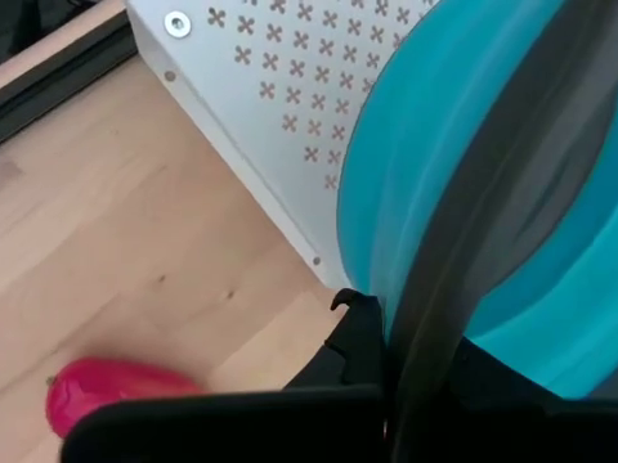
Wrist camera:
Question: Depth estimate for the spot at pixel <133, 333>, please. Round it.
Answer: About 31 cm

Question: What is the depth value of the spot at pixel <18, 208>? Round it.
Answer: About 27 cm

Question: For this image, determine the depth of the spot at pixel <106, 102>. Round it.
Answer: About 27 cm

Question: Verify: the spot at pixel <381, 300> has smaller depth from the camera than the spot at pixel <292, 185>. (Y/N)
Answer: Y

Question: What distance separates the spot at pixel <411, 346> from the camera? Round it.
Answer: About 7 cm

